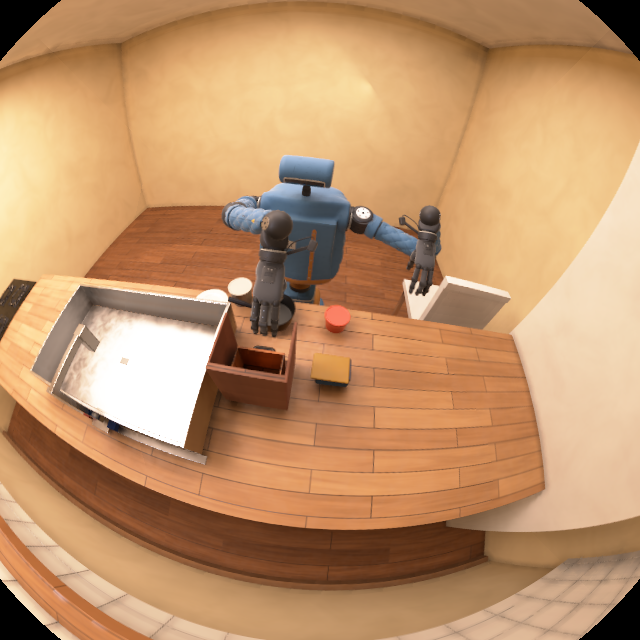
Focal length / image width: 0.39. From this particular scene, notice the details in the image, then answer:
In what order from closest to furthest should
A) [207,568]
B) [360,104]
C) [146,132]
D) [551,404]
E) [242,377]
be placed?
[242,377] → [551,404] → [207,568] → [360,104] → [146,132]

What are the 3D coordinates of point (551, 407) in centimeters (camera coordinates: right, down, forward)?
(108.1, 40.8, 74.6)

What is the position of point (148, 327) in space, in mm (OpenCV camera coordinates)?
(-749, 33, 904)

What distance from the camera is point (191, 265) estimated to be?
8.150 feet

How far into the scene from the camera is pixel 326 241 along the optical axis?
1.05 m

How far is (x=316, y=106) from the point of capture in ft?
7.09

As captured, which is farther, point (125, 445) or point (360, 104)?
point (360, 104)

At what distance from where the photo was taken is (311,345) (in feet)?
3.19

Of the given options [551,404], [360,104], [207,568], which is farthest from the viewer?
[360,104]

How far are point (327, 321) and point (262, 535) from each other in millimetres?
1428

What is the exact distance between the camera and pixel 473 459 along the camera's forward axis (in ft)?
2.37

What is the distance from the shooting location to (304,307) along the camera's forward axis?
108.5 cm

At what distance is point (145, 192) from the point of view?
3.06 metres

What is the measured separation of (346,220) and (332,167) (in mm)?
248

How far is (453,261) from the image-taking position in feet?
8.47

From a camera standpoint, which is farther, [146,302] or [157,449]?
[146,302]

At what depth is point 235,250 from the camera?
269.5 cm

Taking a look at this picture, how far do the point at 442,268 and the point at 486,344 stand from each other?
6.797 feet

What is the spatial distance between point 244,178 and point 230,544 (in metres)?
3.96

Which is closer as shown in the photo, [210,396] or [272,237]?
[272,237]

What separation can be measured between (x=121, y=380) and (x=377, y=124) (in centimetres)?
334.7

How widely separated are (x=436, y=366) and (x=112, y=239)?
166.02 inches

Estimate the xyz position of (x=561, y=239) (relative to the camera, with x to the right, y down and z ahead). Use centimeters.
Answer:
(160.4, -53.5, 102.4)
